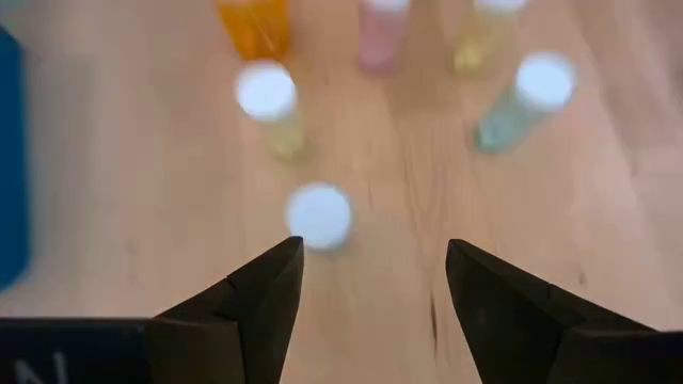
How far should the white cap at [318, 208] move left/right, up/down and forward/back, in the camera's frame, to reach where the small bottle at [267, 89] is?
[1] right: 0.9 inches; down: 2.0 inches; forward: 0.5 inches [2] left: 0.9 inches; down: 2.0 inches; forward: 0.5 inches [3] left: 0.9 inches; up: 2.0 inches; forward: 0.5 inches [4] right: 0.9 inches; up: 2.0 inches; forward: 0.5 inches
[3] left: 0.9 inches; up: 2.0 inches; forward: 0.5 inches
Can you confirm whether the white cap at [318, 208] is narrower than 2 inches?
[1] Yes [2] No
[1] Yes
